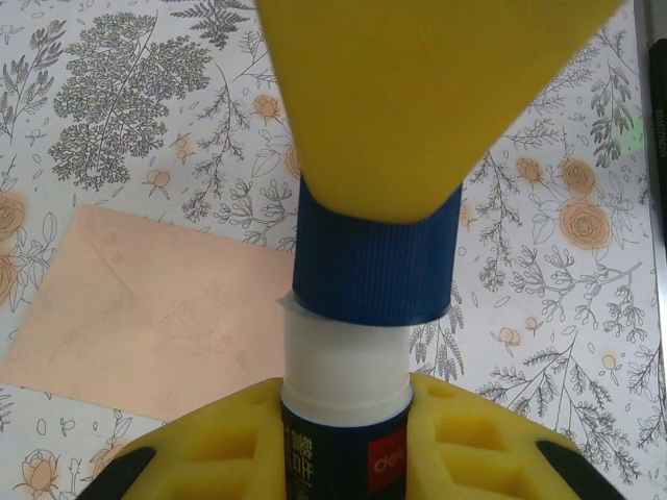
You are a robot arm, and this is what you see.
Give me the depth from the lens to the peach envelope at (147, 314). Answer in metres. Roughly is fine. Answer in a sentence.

The peach envelope at (147, 314) appears at a camera distance of 0.24 meters.

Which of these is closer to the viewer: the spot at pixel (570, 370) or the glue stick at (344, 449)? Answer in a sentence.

Between the spot at pixel (570, 370) and the glue stick at (344, 449), the one more in the foreground is the glue stick at (344, 449).

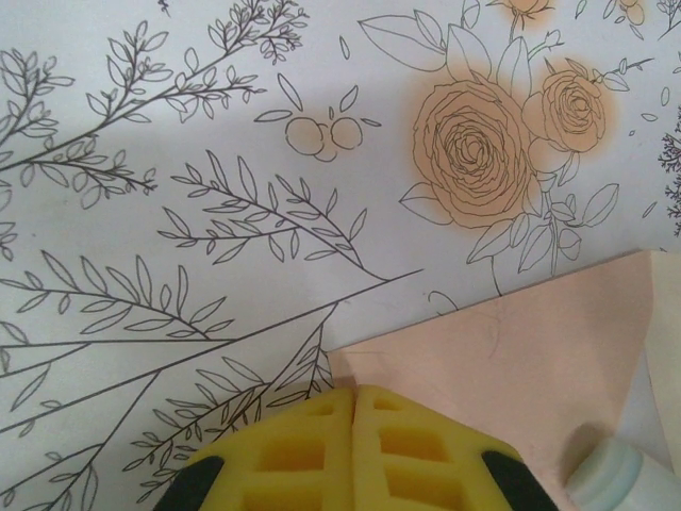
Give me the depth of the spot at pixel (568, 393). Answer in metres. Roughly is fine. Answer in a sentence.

The spot at pixel (568, 393) appears at a camera distance of 0.12 meters.

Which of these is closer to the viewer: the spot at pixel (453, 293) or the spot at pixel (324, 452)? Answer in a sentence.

Between the spot at pixel (453, 293) and the spot at pixel (324, 452), the one more in the foreground is the spot at pixel (324, 452).

